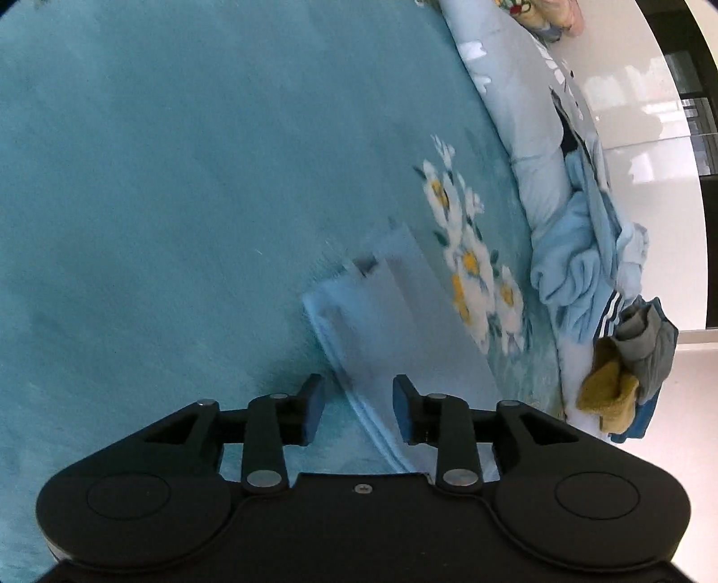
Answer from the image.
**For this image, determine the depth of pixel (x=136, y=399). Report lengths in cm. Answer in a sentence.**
The z-distance from the camera to pixel (x=136, y=399) is 9.9cm.

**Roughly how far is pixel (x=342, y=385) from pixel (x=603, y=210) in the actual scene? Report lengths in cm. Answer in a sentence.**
The Euclidean distance from pixel (x=342, y=385) to pixel (x=603, y=210) measures 35.2cm.

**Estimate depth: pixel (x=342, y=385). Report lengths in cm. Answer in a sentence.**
As far as I can tell, pixel (x=342, y=385) is 17.0cm from the camera.

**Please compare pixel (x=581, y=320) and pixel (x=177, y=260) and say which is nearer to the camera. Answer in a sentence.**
For pixel (x=581, y=320) versus pixel (x=177, y=260), closer to the camera is pixel (x=177, y=260).

